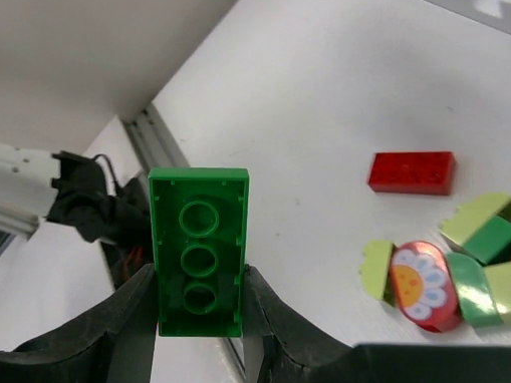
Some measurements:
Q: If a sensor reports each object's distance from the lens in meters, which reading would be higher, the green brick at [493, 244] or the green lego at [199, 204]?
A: the green brick
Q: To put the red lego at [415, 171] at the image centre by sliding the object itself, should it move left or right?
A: left
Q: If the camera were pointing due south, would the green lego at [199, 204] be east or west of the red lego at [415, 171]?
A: east
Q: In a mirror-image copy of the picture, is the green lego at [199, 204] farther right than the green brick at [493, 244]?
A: yes
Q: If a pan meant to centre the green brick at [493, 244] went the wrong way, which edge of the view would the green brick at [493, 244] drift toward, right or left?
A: right
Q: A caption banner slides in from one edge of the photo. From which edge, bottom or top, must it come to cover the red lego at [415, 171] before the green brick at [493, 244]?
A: top
